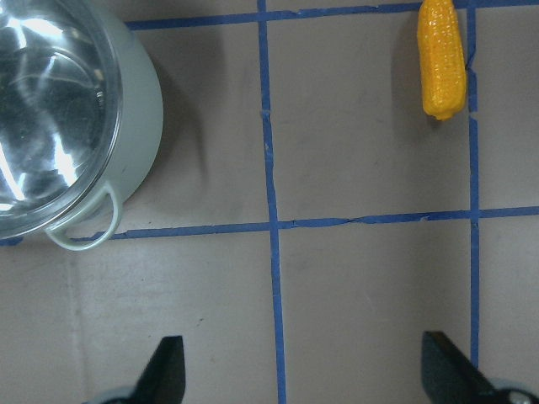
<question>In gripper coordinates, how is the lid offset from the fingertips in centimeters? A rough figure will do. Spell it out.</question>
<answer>Twenty-three centimetres to the left, then seventeen centimetres up, then twenty-six centimetres forward.</answer>
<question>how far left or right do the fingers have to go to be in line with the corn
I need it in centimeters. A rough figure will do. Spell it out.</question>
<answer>Sixteen centimetres to the right.</answer>
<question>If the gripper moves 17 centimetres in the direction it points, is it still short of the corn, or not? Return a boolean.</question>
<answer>True</answer>
